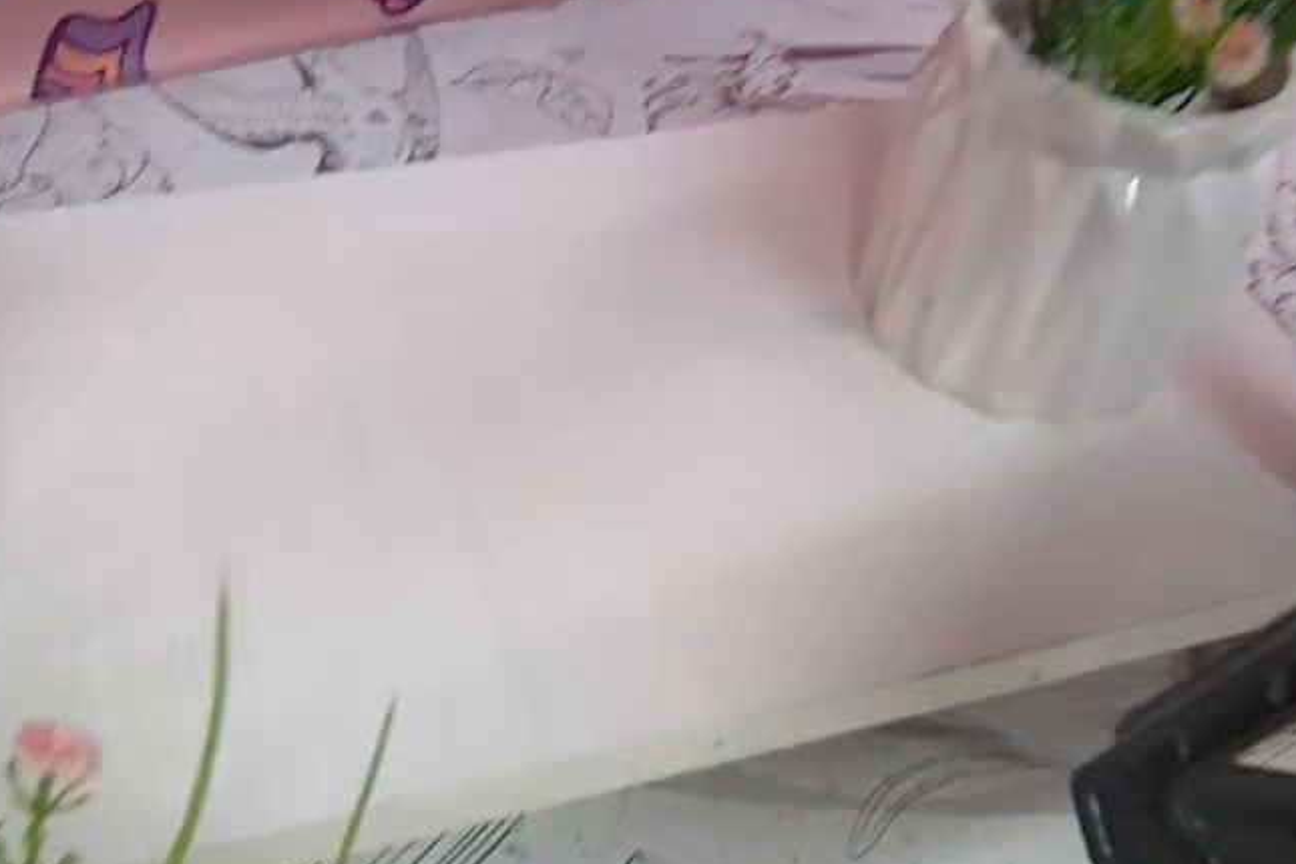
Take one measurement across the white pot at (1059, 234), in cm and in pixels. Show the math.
Physical size ~ 8.7 cm
Opposite edges: (900, 130), (1242, 275)
Size in the image = sqrt((1242 - 900)**2 + (275 - 130)**2) = 371 px
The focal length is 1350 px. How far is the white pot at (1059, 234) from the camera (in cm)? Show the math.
Depth = focal length * physical size / size in the image = 1350 * 8.7 / 371 = 31.7 cm
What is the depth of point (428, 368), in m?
0.35
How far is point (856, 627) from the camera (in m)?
0.31
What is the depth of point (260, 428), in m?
0.33
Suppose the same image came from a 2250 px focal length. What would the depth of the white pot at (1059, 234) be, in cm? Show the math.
Depth = focal length * physical size / size in the image = 2250 * 8.7 / 371 = 52.8 cm
